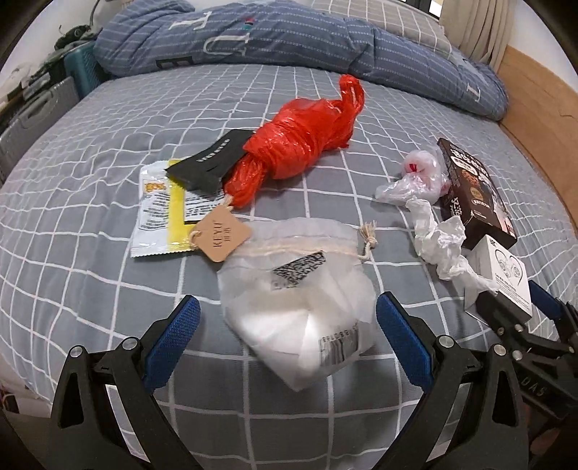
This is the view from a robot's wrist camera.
Work out how much farther the spot at pixel <459, 266> lies from the camera than the spot at pixel <335, 301> does. [inches]
Answer: 1.3 in
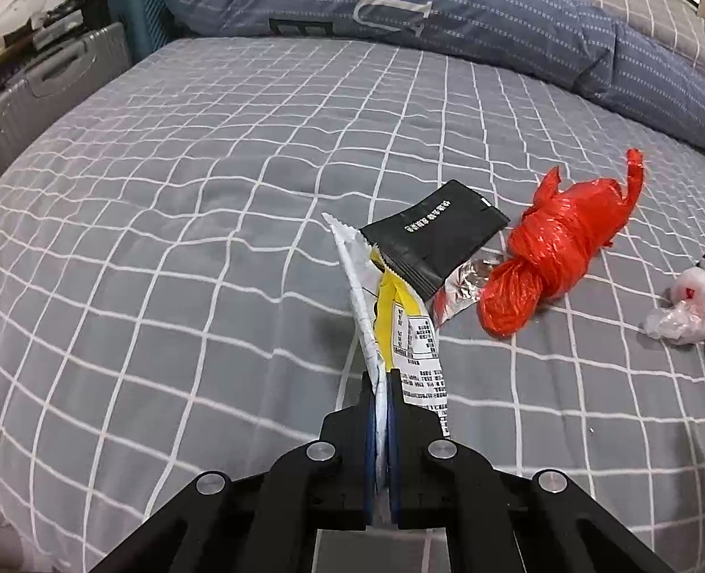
Work out how much farther the spot at pixel <126, 83> lies from the camera than the spot at pixel <310, 183> does. [inches]
Answer: 9.4 in
